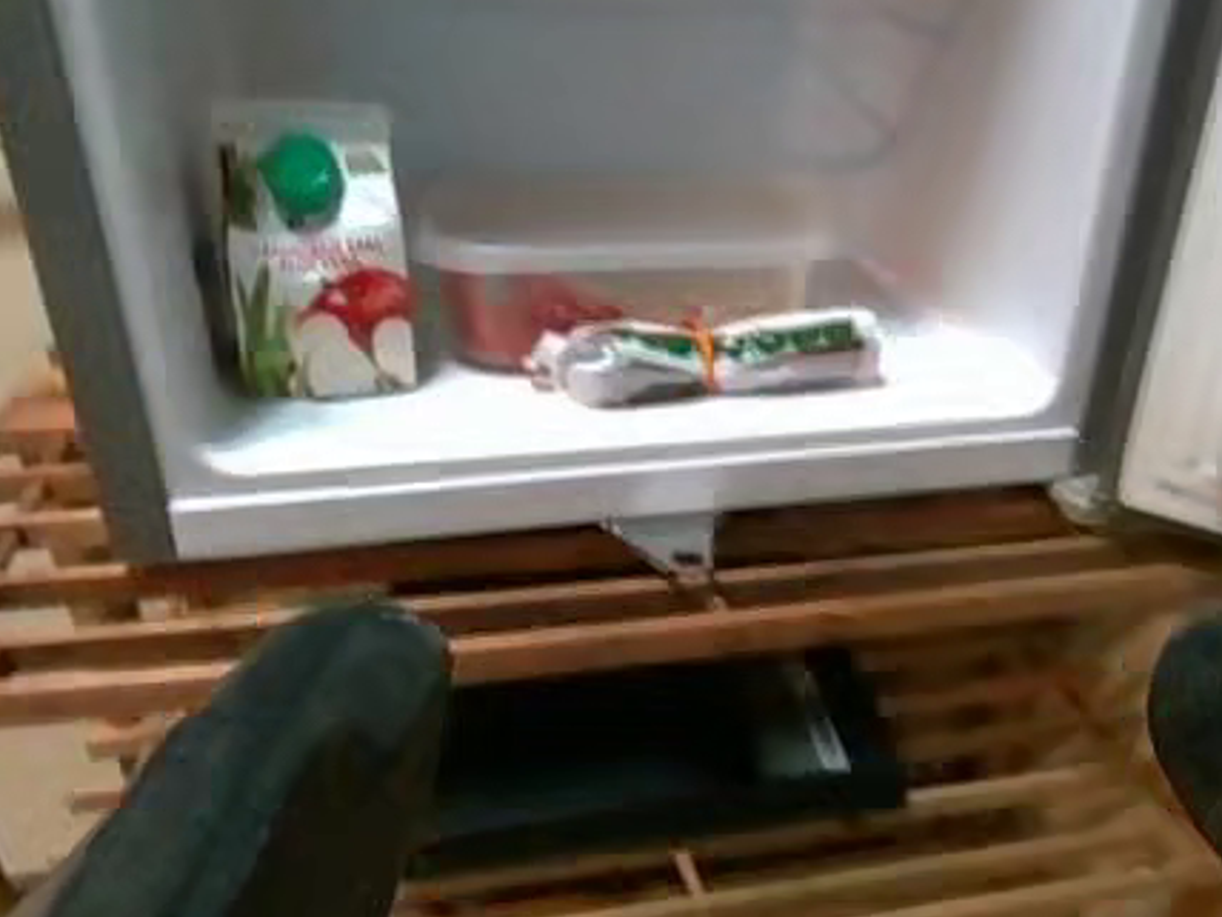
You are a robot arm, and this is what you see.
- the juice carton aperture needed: 6.7 cm
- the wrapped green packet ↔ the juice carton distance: 16.5 cm
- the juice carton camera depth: 43.8 cm
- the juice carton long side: 11.4 cm
